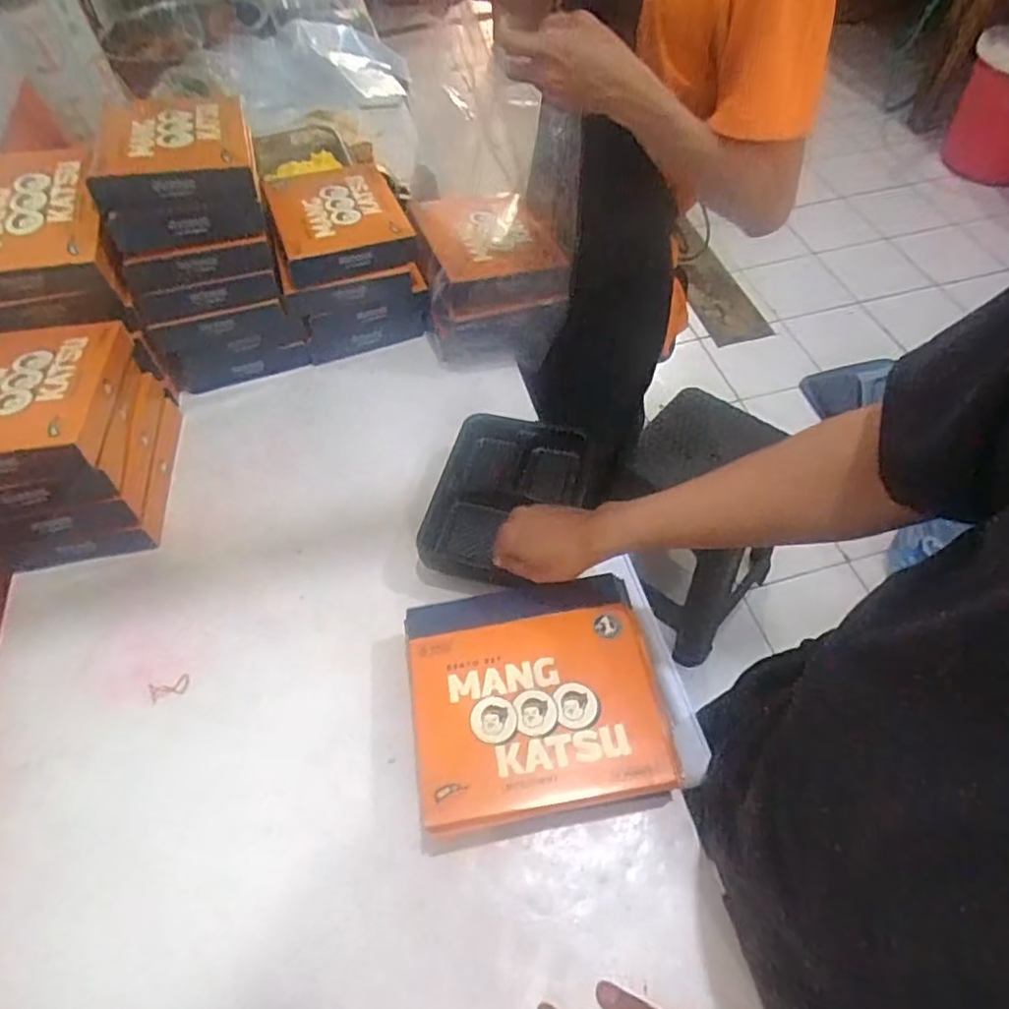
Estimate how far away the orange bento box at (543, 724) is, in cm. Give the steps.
Edges: (414, 753), (664, 700)
Physical size ≈ 24.8 cm
Size in pixels = sqrt((664 - 414)^2 + (753 - 700)^2) = 256 px
Focal length ≈ 640 px
Depth = focal length * physical size / size in pixels = 640 * 24.8 / 256 = 62.0 cm
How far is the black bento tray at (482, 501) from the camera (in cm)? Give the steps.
Edges: (539, 422), (473, 581)
Physical size ≈ 21.2 cm
Size in pixels = sqrt((539 - 473)^2 + (581 - 422)^2) = 172 px
Depth = focal length * physical size / size in pixels = 640 * 21.2 / 172 = 78.9 cm
